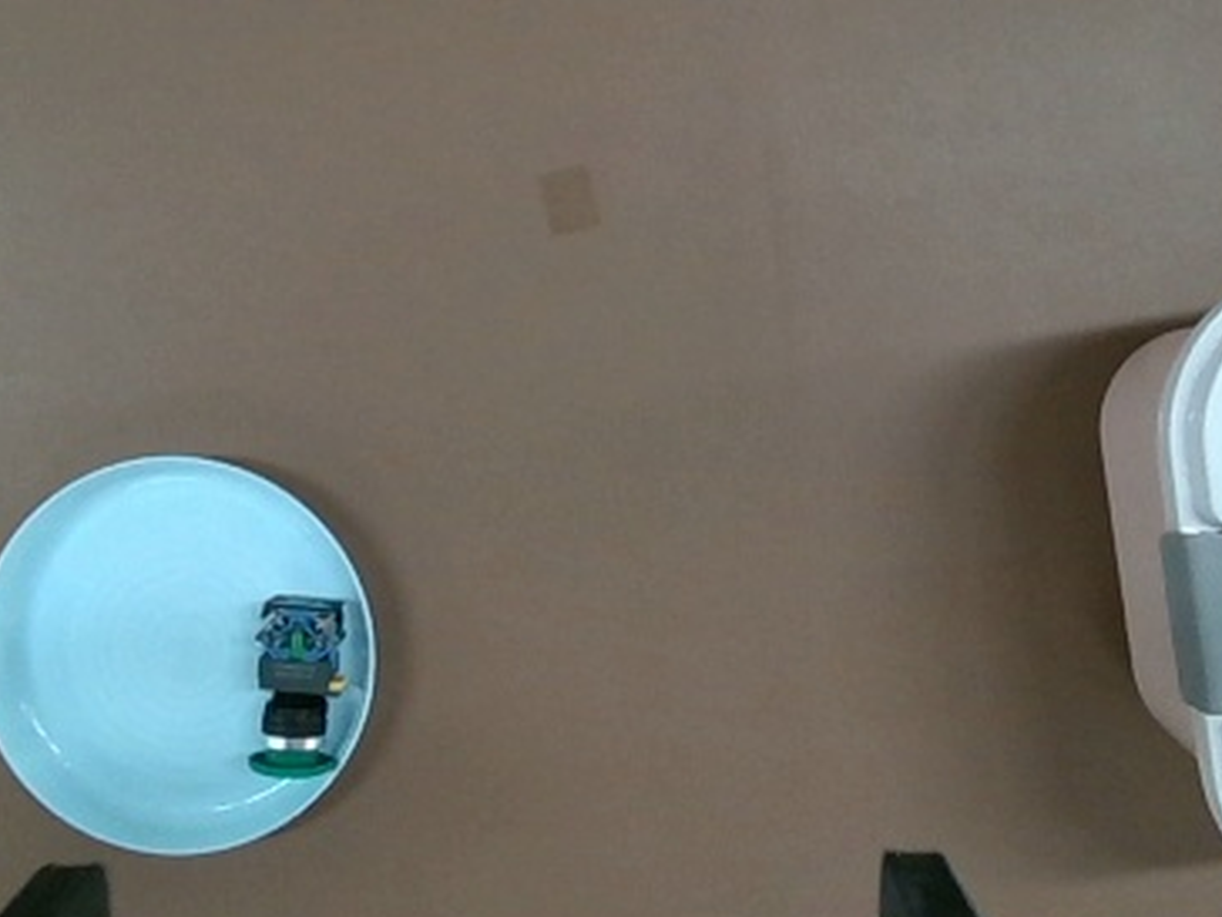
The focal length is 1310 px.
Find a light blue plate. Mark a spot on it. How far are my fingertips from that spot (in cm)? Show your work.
Where the fingertips would meet: at (503, 879), depth ~ 16.4 cm
Light blue plate: at (129, 589), depth ~ 60.7 cm
Ahead = object depth - fingertip depth = 60.7 - 16.4 = 44.3 cm
Right of the fingertips ~ -20.3 cm
Down from the fingertips ~ 3.2 cm
Straight-line distance = sqrt(ahead**2 + right**2 + down**2) = sqrt(44.3**2 + (-20.3)**2 + 3.2**2) = 48.8 cm
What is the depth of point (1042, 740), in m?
0.607
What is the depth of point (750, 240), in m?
0.602
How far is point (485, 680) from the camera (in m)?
0.609
